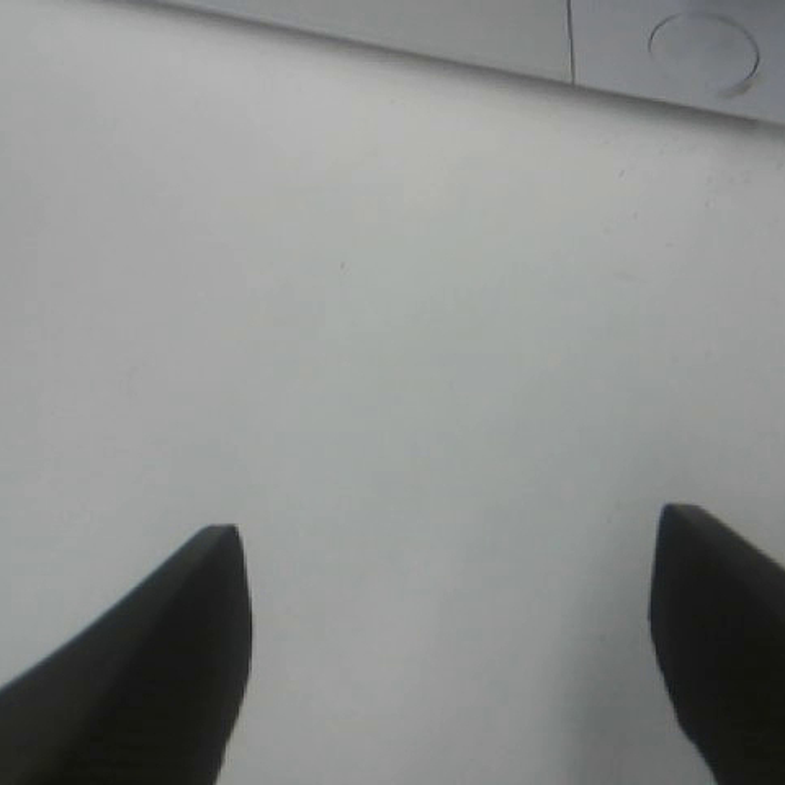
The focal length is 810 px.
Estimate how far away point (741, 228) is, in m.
0.305
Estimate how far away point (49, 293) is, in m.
0.347
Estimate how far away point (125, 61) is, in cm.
38.8
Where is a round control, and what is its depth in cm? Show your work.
Location: (704, 49)
Edges: (653, 34), (756, 69)
Apparent size = sqrt((756 - 653)^2 + (69 - 34)^2) = 109 px
Physical size: about 3.7 cm
Distance from the camera = focal length * physical size / apparent size = 810 * 3.7 / 109 = 27.5 cm
